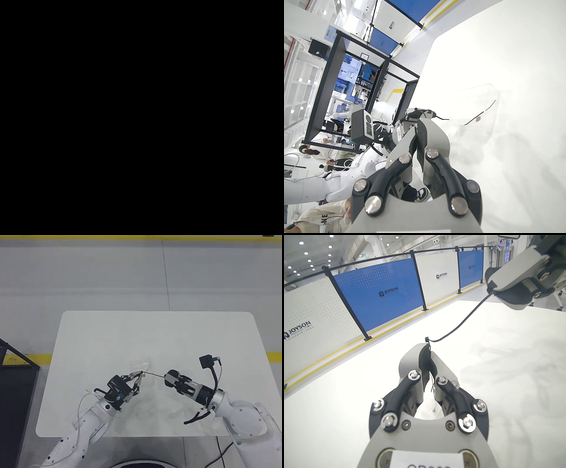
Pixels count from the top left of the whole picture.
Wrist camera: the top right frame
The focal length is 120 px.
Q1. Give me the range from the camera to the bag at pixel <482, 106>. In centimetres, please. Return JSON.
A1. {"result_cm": 28.9}

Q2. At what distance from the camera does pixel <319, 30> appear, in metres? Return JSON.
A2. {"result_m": 2.968}

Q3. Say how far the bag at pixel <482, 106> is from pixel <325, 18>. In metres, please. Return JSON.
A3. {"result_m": 5.142}

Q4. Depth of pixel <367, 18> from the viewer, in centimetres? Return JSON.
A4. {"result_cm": 364.1}

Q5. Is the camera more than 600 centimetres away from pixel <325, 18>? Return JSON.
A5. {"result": false}

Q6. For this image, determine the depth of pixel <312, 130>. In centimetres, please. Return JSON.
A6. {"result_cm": 66.4}

